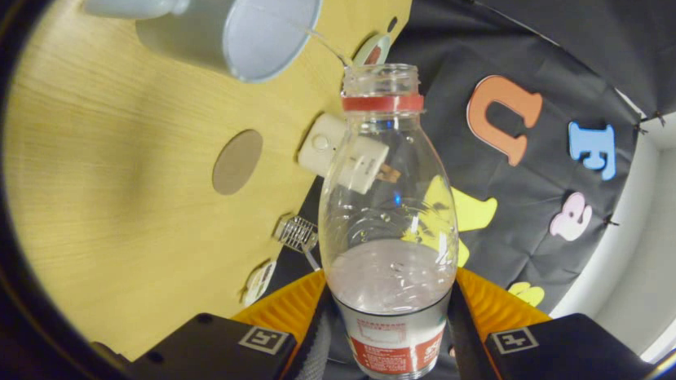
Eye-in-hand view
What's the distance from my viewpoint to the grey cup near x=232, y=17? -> approx. 8.4 cm
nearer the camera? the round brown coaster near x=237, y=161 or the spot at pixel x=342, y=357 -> the round brown coaster near x=237, y=161
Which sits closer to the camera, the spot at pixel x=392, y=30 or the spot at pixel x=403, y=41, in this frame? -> the spot at pixel x=392, y=30
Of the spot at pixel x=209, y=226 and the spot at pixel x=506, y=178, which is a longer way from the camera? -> the spot at pixel x=506, y=178
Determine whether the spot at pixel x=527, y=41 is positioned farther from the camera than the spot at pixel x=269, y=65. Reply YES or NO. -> YES
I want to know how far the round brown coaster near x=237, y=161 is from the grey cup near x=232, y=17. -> approx. 34.6 cm
